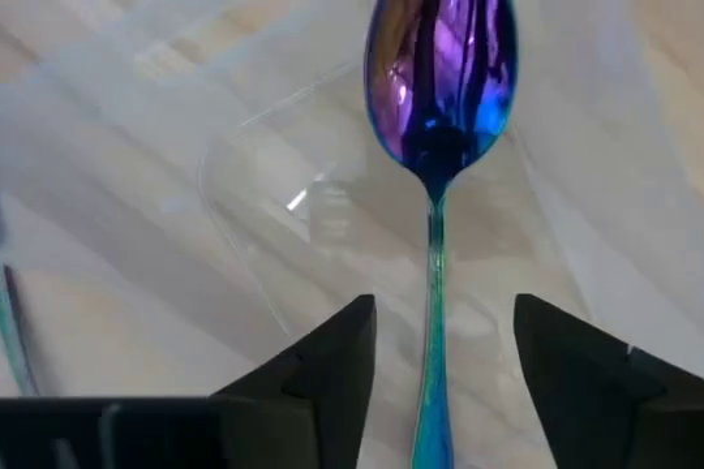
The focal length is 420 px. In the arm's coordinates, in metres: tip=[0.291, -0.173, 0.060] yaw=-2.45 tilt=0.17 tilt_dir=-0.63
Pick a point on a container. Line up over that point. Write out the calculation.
Container: at (390, 196)
Spot straight below the gripper: (445, 254)
Error right in the image ≈ -0.022 m
Error up in the image ≈ 0.022 m
Image right, in the arm's axes = (cos(yaw), sin(yaw)) = (cos(-2.45), sin(-2.45)) = (-0.770, -0.638)
Image up, in the arm's axes = (-sin(yaw), cos(yaw)) = (0.638, -0.770)
Move = error right × image right + error up × image up = -0.022 × (-0.770, -0.638) + 0.022 × (0.638, -0.770) = (0.031, -0.003) m
Target = tip + move = (0.291, -0.173) + (0.031, -0.003) = (0.322, -0.176) m
Length of the move = √(0.031² + (-0.003)²) = 0.031 m
Lined up before moving (within 0.02 m)? 0.031 ≥ 0.02, so no
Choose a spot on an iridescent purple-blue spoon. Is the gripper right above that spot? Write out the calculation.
Iridescent purple-blue spoon: at (440, 91)
Spot straight below the gripper: (445, 254)
Error right in the image ≈ -0.004 m
Error up in the image ≈ 0.055 m
Image right, in the arm's axes = (cos(yaw), sin(yaw)) = (cos(-2.45), sin(-2.45)) = (-0.770, -0.638)
Image up, in the arm's axes = (-sin(yaw), cos(yaw)) = (0.638, -0.770)
Move = error right × image right + error up × image up = -0.004 × (-0.770, -0.638) + 0.055 × (0.638, -0.770) = (0.038, -0.040) m
Target = tip + move = (0.291, -0.173) + (0.038, -0.040) = (0.329, -0.213) m
Length of the move = √(0.038² + (-0.040)²) = 0.055 m
Lined up (within 0.02 m)? 0.055 ≥ 0.02, so no
